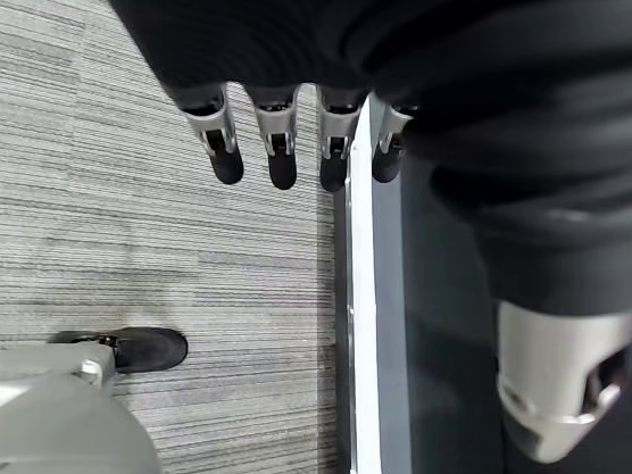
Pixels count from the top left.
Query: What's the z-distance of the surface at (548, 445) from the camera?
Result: 5.8 centimetres.
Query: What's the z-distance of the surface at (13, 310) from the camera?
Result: 53.4 centimetres.
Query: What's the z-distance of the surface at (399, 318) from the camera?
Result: 61.3 centimetres.
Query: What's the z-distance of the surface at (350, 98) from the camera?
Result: 11.8 centimetres.
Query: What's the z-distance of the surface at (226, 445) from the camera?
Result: 60.3 centimetres.
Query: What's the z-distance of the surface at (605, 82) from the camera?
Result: 3.6 centimetres.
